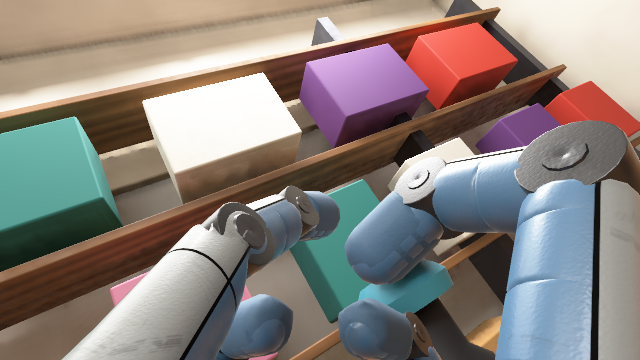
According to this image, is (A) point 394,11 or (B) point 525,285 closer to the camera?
(B) point 525,285

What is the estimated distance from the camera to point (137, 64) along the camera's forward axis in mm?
1665

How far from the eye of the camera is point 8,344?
39.82 inches

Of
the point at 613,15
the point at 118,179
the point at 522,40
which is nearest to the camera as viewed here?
the point at 118,179

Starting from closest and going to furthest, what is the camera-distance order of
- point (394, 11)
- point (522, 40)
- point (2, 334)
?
point (2, 334)
point (522, 40)
point (394, 11)

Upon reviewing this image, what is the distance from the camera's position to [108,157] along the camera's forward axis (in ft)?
4.39

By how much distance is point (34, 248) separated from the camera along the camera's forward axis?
0.91 meters

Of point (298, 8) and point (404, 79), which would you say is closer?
point (404, 79)

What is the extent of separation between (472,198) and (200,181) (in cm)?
106.6

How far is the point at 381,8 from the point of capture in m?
2.37

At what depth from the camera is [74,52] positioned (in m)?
1.62

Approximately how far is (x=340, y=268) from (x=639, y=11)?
6.354ft

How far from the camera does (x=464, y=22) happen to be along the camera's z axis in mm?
1885

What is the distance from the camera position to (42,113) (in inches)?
41.38

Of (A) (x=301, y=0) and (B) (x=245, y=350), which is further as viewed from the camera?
(A) (x=301, y=0)

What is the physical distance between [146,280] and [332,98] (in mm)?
1238

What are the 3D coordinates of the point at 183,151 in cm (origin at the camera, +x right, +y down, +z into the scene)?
(-40.1, -8.4, 100.9)

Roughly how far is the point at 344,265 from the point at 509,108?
147.2 centimetres

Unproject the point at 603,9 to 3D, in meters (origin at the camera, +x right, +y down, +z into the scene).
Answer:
(1.444, -0.869, 1.749)

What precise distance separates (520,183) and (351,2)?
8.394 ft

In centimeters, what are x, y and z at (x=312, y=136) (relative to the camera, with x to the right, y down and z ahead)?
(-3.6, -21.0, 165.6)

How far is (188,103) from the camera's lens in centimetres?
110.4

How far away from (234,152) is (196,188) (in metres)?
0.17
